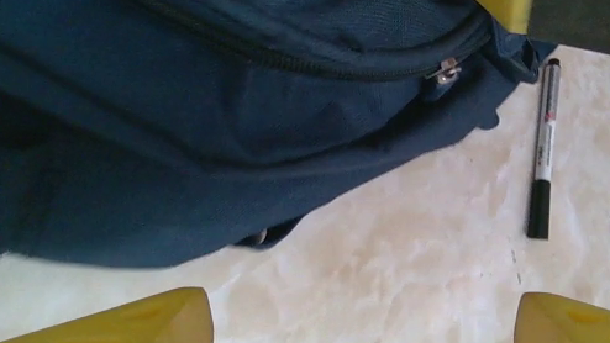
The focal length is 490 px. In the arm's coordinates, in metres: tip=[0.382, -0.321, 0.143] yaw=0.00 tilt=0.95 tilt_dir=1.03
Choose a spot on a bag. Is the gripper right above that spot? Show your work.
Bag: pixel (221, 38)
Spot straight below the gripper: (179, 306)
Gap right in the image ≈ -0.024 m (measured parallel to the ground, though from here the point appears right of the landing spot)
Gap up in the image ≈ 0.065 m
Image right, in the arm's axes = (cos(yaw), sin(yaw)) = (cos(0.00), sin(0.00)) = (1.000, 0.000)
Image up, in the arm's axes = (-sin(yaw), cos(yaw)) = (0.000, 1.000)
Move = gap right × image right + gap up × image up = -0.024 × (1.000, 0.000) + 0.065 × (0.000, 1.000) = (-0.024, 0.065) m
New position = tip + move = (0.382, -0.321) + (-0.024, 0.065) = (0.358, -0.256) m
Length of the move = √((-0.024)² + 0.065²) = 0.069 m
Lined up (within 0.02 m)? 0.069 ≥ 0.02, so no
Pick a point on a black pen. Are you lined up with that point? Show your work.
Black pen: pixel (547, 115)
Spot straight below the gripper: (179, 306)
Gap right in the image ≈ 0.239 m
Gap up in the image ≈ 0.128 m
Image right, in the arm's axes = (cos(yaw), sin(yaw)) = (cos(0.00), sin(0.00)) = (1.000, 0.000)
Image up, in the arm's axes = (-sin(yaw), cos(yaw)) = (0.000, 1.000)
Move = gap right × image right + gap up × image up = 0.239 × (1.000, 0.000) + 0.128 × (0.000, 1.000) = (0.239, 0.128) m
New position = tip + move = (0.382, -0.321) + (0.239, 0.128) = (0.621, -0.193) m
Length of the move = √(0.239² + 0.128²) = 0.271 m
Lined up (within 0.02 m)? 0.271 ≥ 0.02, so no
